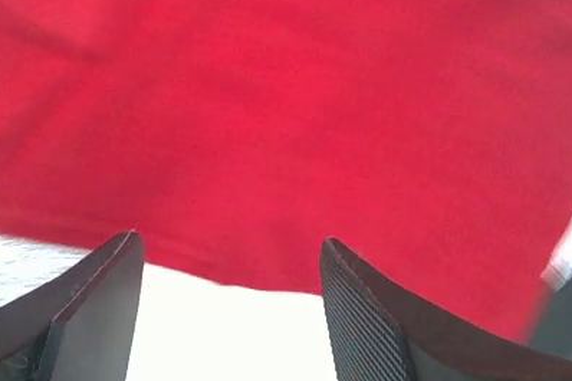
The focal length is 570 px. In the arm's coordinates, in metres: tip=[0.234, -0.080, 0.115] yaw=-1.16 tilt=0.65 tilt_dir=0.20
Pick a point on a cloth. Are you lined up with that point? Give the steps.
Cloth: at (245, 45)
Where the gripper would land if lowered vertically: (192, 164)
Gap right in the picture ≈ 0.022 m
Gap up in the picture ≈ 0.051 m
Picture right, in the arm's axes = (cos(yaw), sin(yaw)) = (cos(-1.16), sin(-1.16)) = (0.399, -0.917)
Picture up, in the arm's axes = (-sin(yaw), cos(yaw)) = (0.917, 0.399)
Move = gap right × picture right + gap up × picture up = 0.022 × (0.399, -0.917) + 0.051 × (0.917, 0.399) = (0.056, 0.000) m
Target = tip + move = (0.234, -0.080) + (0.056, 0.000) = (0.290, -0.080) m
Length of the move = √(0.056² + 0.000²) = 0.056 m
Lined up (within 0.02 m)? 0.056 ≥ 0.02, so no
